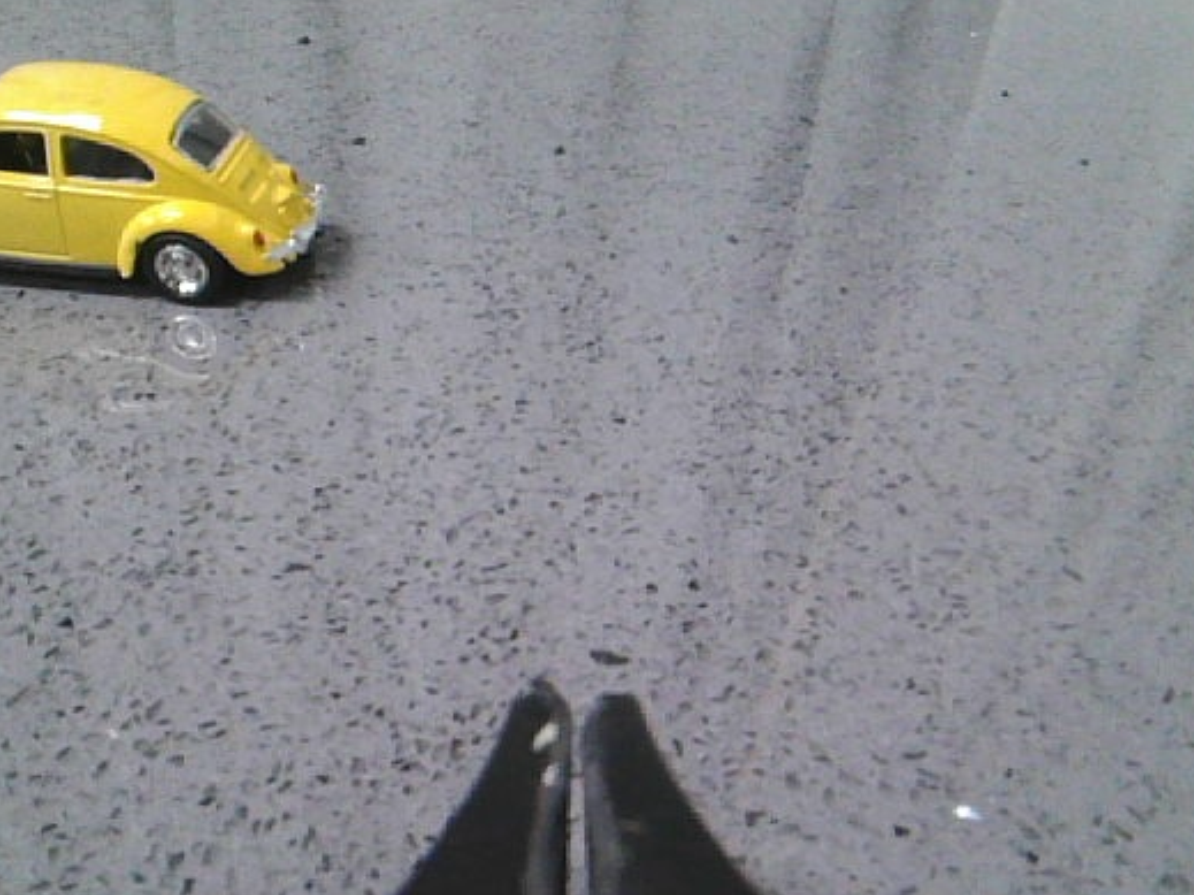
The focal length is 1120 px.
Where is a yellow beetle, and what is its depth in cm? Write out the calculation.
Pixel: (77, 164)
Edge pixels: (69, 266), (88, 62)
Apparent span = √((88 - 69)² + (266 - 62)²) = 205 px
Actual span ≈ 4.8 cm
Depth = focal length · actual span / apparent span = 1120 · 4.8 / 205 = 26.2 cm
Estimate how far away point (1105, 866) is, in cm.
15.8
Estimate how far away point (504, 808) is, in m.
0.089
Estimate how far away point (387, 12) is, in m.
0.442
